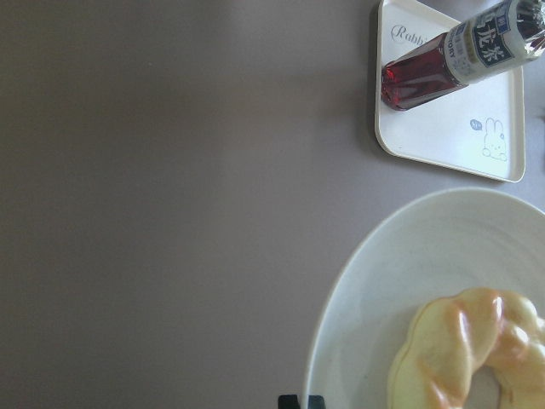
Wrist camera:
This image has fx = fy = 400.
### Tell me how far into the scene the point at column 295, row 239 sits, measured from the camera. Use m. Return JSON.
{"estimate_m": 0.432}

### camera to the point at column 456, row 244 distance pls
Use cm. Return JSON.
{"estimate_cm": 20.8}

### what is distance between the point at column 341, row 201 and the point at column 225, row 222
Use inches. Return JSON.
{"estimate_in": 5.8}

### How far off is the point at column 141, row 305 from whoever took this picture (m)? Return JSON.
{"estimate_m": 0.351}

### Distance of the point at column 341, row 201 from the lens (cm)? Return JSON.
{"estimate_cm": 46.6}

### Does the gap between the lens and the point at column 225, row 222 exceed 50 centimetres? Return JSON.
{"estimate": false}

